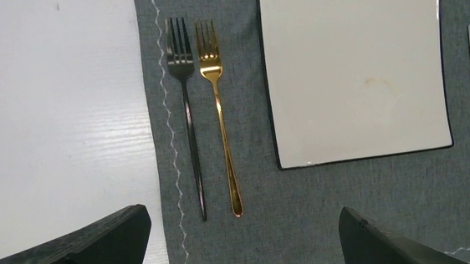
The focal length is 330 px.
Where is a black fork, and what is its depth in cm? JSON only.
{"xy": [181, 68], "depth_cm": 35.3}
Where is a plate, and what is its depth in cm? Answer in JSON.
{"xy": [352, 38], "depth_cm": 37.1}
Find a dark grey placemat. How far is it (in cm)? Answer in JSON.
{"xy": [272, 260], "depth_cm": 38.4}
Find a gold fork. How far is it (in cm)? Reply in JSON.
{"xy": [211, 68], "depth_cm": 35.7}
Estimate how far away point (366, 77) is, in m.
0.378
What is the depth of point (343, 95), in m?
0.375
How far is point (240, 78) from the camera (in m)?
0.363
